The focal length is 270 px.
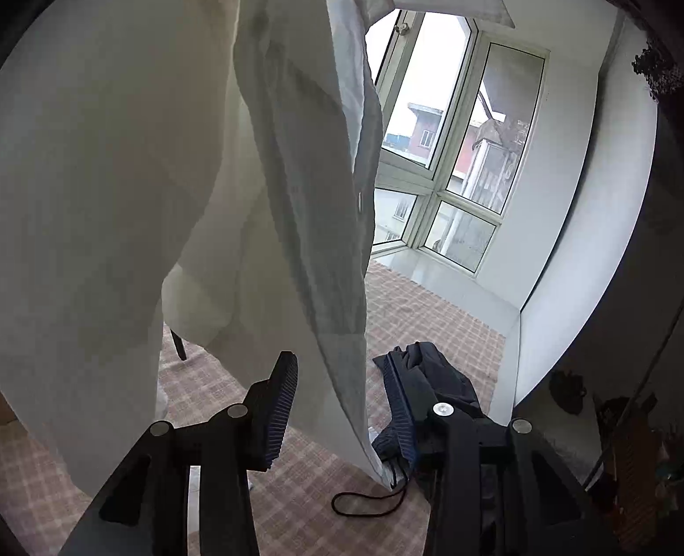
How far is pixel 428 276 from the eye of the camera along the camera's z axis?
49.18 inches

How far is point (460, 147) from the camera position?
1303 mm

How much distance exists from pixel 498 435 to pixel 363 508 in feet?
1.255

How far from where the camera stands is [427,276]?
124.5 cm

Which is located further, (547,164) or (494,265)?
(494,265)

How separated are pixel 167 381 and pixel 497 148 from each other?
172.4 centimetres

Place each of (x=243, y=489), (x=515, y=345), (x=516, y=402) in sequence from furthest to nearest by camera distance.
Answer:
1. (x=515, y=345)
2. (x=516, y=402)
3. (x=243, y=489)

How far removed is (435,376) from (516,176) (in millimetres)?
1287

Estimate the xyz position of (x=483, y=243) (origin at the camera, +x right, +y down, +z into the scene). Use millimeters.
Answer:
(814, -201, 1392)

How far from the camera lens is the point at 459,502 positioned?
38mm

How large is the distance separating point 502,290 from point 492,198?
0.524m

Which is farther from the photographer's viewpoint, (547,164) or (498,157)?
(498,157)

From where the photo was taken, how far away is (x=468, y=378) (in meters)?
0.642

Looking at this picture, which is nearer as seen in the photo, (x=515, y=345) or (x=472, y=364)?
(x=472, y=364)

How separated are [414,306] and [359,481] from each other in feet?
2.168

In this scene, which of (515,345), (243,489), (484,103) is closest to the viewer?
(243,489)

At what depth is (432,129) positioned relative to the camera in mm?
1240

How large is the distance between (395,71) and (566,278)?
3.202 feet

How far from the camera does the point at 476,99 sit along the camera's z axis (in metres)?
1.177

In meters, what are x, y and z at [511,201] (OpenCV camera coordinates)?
(0.894, -0.413, 1.182)

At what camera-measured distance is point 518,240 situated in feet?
3.957

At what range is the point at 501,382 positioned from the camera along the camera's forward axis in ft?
2.160

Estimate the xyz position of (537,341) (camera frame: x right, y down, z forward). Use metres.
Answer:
(0.684, 0.215, 0.745)
